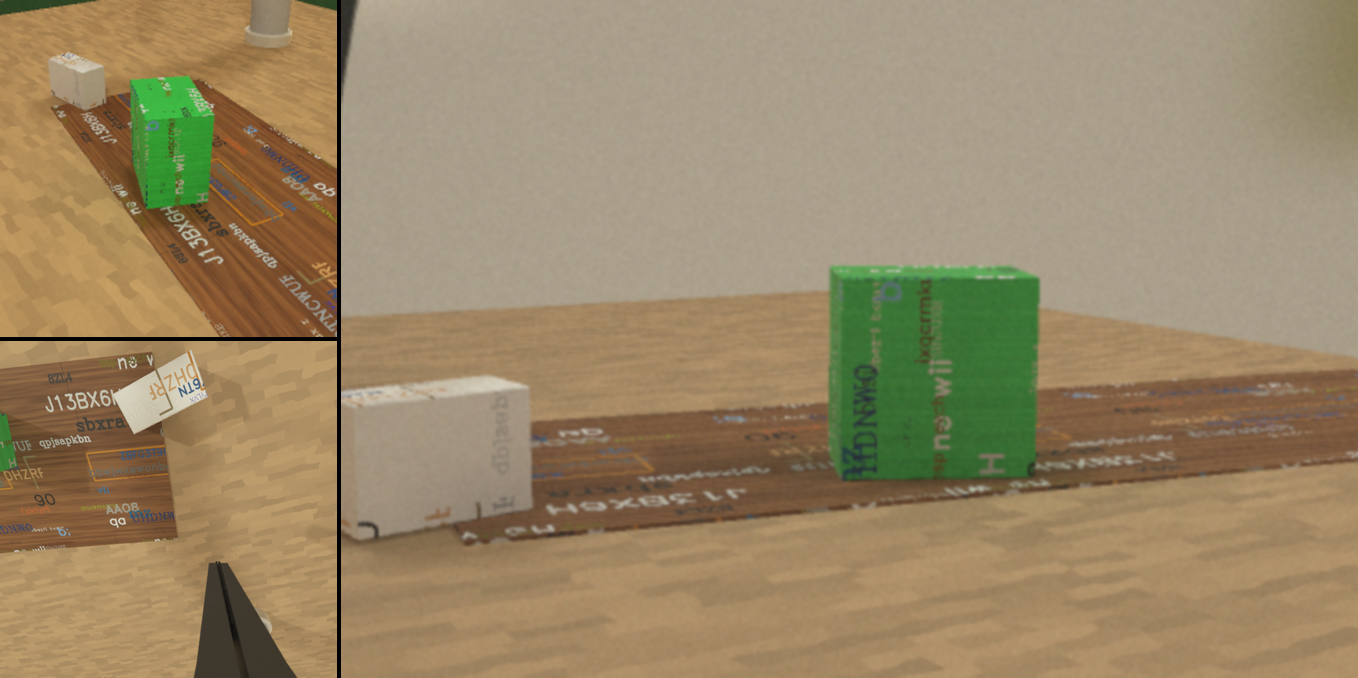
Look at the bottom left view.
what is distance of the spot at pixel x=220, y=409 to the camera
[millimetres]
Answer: Depth: 224 mm.
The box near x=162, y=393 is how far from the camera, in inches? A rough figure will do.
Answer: 7 in, roughly.
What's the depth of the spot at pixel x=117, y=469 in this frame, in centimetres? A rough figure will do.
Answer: Its depth is about 27 cm.
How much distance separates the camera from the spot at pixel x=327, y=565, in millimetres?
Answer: It's about 316 mm away.
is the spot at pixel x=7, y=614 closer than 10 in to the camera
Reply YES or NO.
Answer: NO
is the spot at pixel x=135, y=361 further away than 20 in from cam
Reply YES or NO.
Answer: NO
